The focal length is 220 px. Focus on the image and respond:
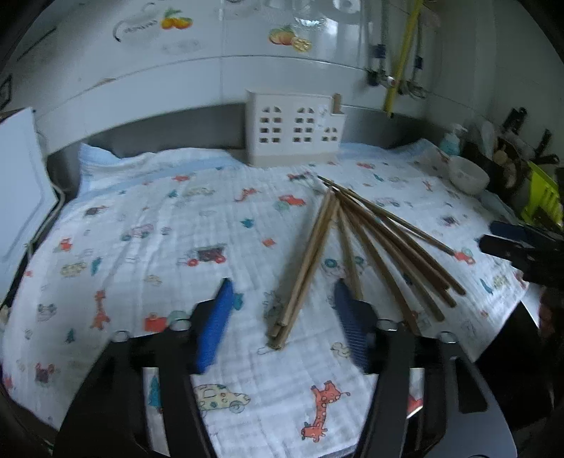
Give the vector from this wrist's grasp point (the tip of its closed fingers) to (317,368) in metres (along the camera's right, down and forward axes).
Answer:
(0.026, 0.073, 0.009)

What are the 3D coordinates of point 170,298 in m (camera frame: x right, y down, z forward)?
(-0.107, 0.066, 0.178)

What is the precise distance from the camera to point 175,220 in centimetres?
26.5

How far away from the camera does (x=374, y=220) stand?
26.7 centimetres

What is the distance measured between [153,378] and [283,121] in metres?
0.394

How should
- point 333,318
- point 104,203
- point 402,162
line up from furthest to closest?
point 402,162 > point 104,203 > point 333,318

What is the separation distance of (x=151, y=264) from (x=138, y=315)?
6.4 cm

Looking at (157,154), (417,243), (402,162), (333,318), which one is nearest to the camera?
(333,318)

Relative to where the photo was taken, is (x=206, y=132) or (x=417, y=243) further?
(x=206, y=132)

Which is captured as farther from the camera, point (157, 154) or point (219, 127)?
point (219, 127)

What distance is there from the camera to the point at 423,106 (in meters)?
0.535

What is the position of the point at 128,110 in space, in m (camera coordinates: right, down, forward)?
(-0.327, -0.246, 0.318)

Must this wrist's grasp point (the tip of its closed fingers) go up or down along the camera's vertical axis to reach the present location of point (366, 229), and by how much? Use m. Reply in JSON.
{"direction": "up", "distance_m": 0.033}

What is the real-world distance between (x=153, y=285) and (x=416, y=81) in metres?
0.746

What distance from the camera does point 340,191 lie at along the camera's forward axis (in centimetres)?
31.2

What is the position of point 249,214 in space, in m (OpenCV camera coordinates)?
(-0.045, -0.018, 0.281)

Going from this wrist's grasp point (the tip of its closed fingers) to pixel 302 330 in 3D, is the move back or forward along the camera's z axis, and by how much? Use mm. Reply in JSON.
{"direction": "forward", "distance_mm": 36}

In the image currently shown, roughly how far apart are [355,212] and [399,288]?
0.411 feet

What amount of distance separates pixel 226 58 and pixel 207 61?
3.9 cm

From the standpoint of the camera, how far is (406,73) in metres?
0.436

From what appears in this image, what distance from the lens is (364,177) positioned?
1.287 ft

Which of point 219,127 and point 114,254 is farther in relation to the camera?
point 219,127

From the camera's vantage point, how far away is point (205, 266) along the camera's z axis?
0.211 metres

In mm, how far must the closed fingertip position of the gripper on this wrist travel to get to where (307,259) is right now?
90

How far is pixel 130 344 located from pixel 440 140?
804 mm

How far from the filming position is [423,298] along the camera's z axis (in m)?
0.186

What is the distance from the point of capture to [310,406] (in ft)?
0.378
